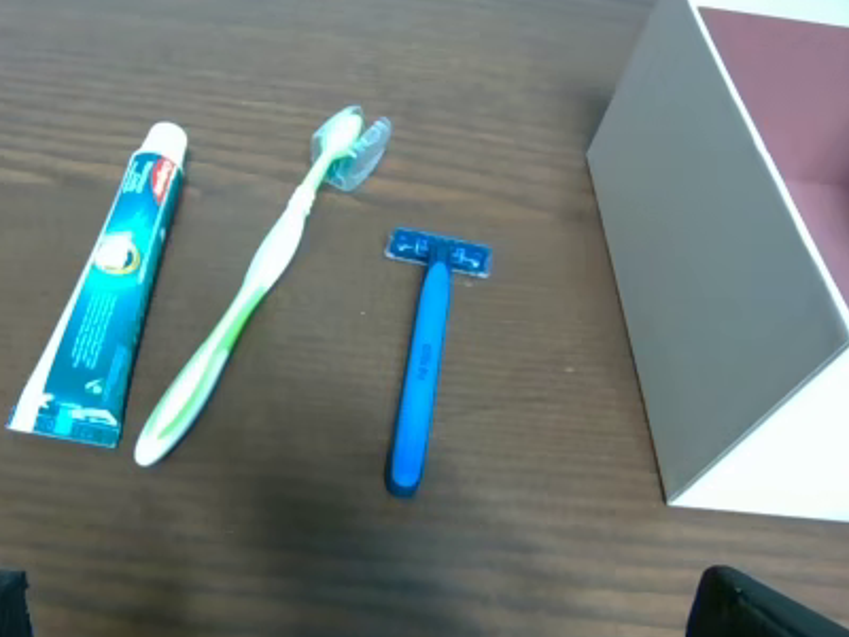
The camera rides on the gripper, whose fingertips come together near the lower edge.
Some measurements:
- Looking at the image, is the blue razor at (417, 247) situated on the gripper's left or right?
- Right
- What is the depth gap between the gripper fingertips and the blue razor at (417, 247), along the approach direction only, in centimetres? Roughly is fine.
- Approximately 20 centimetres
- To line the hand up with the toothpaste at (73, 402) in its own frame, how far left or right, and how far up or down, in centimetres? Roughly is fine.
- 9 centimetres to the left and 4 centimetres down
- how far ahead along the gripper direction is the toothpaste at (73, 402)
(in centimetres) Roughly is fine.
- Approximately 12 centimetres
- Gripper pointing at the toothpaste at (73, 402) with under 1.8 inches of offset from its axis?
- No
